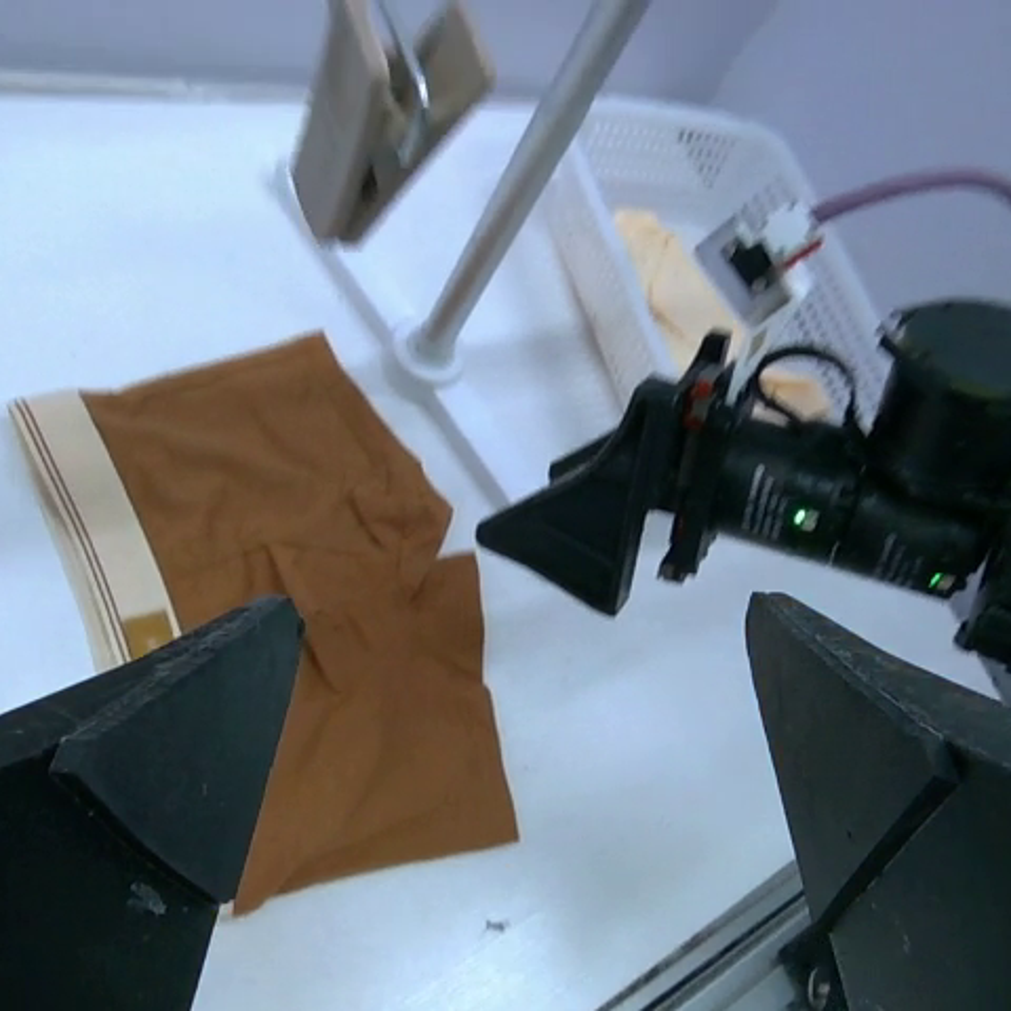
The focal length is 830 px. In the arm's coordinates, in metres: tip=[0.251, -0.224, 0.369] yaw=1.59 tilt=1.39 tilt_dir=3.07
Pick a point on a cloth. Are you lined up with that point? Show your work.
Cloth: at (274, 548)
Spot straight below the gripper: (252, 828)
Error right in the image: about -0.012 m (measured parallel to the ground, though from here the point appears right of the landing spot)
Error up in the image: about 0.163 m
Image right, in the arm's axes = (cos(yaw), sin(yaw)) = (cos(1.59), sin(1.59)) = (-0.019, 1.000)
Image up, in the arm's axes = (-sin(yaw), cos(yaw)) = (-1.000, -0.019)
Move = error right * image right + error up * image up = -0.012 * (-0.019, 1.000) + 0.163 * (-1.000, -0.019) = (-0.163, -0.015) m
Goal = tip + move = (0.251, -0.224) + (-0.163, -0.015) = (0.088, -0.239) m
Length of the move = sqrt((-0.163)^2 + (-0.015)^2) = 0.164 m
Lined up (within 0.02 m)? 0.164 >= 0.02, so no
